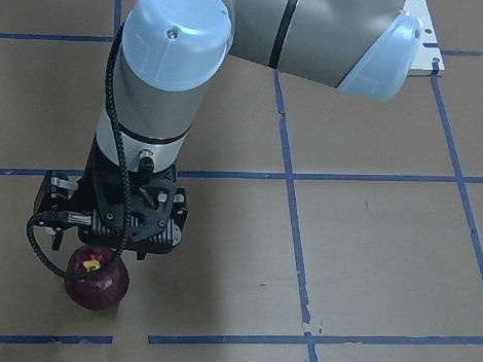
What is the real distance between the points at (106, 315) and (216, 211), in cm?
20.6
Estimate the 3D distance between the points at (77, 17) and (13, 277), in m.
0.446
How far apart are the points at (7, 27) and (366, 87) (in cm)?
67.6
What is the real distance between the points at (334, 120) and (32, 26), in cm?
47.7
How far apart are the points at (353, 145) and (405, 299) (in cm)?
24.0
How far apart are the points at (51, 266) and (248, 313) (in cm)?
24.7
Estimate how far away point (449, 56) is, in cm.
110.5
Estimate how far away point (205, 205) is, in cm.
95.1
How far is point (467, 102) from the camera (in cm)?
106.1
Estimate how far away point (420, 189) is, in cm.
98.4
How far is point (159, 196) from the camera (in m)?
0.638
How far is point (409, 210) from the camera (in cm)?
96.6
